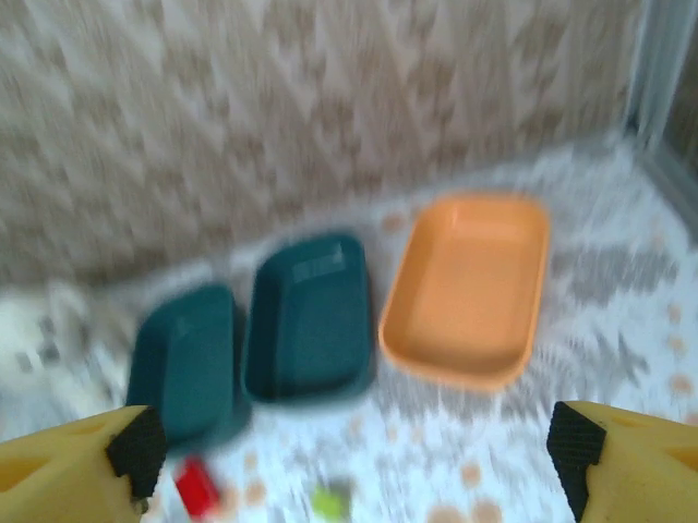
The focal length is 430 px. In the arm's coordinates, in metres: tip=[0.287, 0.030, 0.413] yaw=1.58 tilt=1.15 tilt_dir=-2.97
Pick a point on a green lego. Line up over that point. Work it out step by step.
Green lego: pixel (332, 502)
Where the gripper would land: below the image
Gap right in the image ≈ -0.161 m
Gap up in the image ≈ 0.049 m
Image right, in the arm's axes = (cos(yaw), sin(yaw)) = (cos(1.58), sin(1.58)) = (-0.009, 1.000)
Image up, in the arm's axes = (-sin(yaw), cos(yaw)) = (-1.000, -0.009)
Move = gap right × image right + gap up × image up = -0.161 × (-0.009, 1.000) + 0.049 × (-1.000, -0.009) = (-0.048, -0.161) m
Goal = tip + move = (0.287, 0.030) + (-0.048, -0.161) = (0.239, -0.131) m
Length of the move = √((-0.048)² + (-0.161)²) = 0.168 m
Lined up before the move (within 0.02 m)? 0.168 ≥ 0.02, so no
